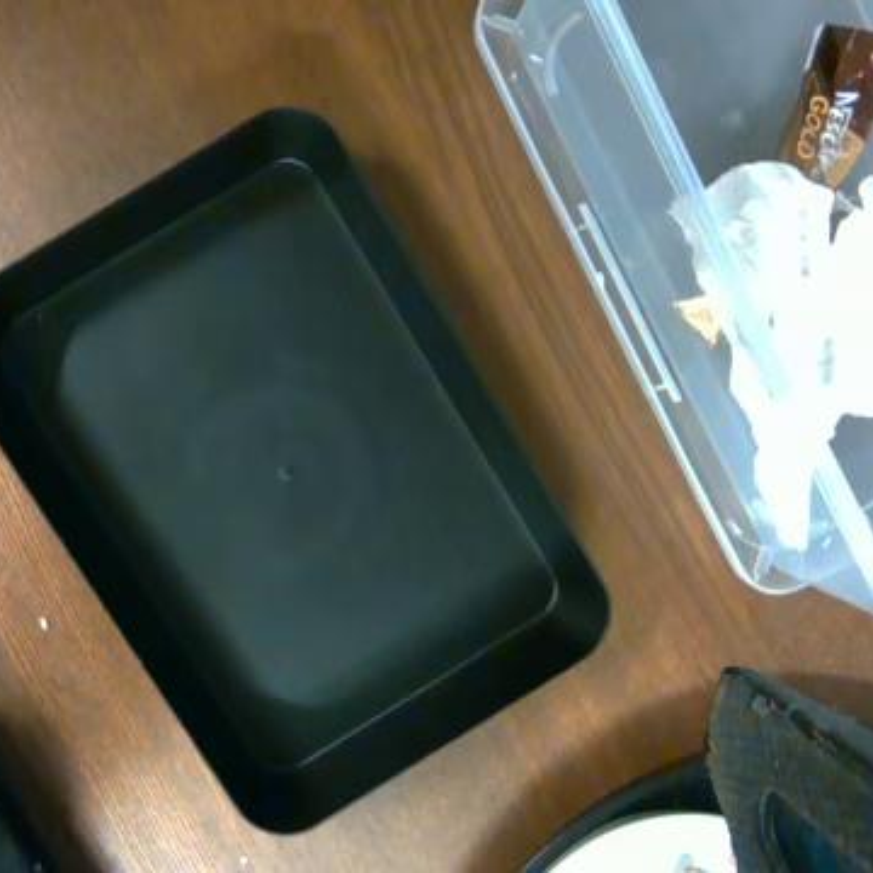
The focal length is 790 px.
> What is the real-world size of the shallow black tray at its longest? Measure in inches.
11.0
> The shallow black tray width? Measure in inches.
7.7
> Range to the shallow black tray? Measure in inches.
14.4
